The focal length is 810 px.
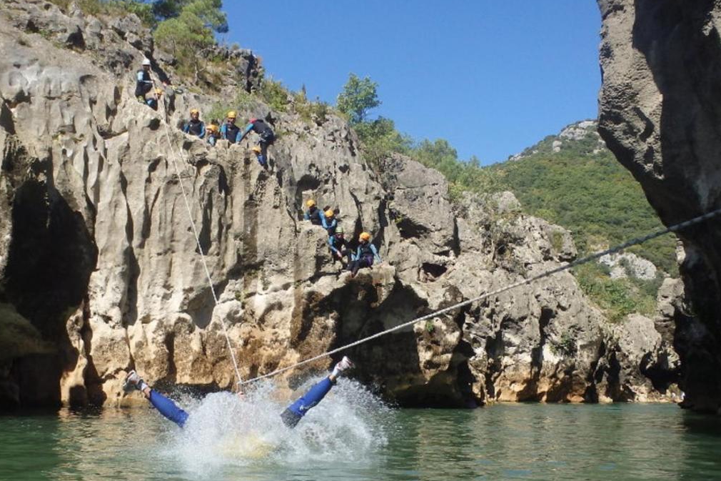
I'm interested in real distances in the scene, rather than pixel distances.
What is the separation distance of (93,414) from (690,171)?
13.8 metres

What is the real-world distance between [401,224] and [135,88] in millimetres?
15717

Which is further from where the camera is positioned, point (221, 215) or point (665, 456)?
point (221, 215)

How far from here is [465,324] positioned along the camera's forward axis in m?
35.3

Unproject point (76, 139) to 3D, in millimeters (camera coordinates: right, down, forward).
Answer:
(-7984, -2826, 22502)

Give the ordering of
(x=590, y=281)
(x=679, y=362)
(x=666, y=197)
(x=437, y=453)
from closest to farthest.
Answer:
(x=437, y=453)
(x=666, y=197)
(x=679, y=362)
(x=590, y=281)

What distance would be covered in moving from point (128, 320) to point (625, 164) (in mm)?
13317

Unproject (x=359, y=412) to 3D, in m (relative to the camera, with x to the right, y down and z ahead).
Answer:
(-0.03, 4.64, 21.84)

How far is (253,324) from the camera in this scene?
2349cm

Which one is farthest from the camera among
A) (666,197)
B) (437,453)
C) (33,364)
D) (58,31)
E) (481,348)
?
(481,348)

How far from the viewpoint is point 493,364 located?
36241mm

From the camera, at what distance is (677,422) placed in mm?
22180

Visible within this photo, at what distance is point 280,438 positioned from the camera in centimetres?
1147

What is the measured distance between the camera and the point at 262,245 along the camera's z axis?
24152 mm

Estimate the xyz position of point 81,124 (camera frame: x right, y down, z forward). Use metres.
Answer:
(-7.99, -3.31, 22.94)

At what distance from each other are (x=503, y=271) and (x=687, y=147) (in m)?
22.3

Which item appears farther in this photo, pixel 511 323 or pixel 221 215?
pixel 511 323

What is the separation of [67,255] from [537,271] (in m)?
27.5

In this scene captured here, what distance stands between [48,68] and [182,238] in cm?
651

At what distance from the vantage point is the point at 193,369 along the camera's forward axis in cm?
2231

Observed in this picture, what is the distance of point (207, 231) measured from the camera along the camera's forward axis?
23395mm

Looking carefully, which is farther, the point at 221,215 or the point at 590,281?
the point at 590,281

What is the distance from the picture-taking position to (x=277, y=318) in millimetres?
23583
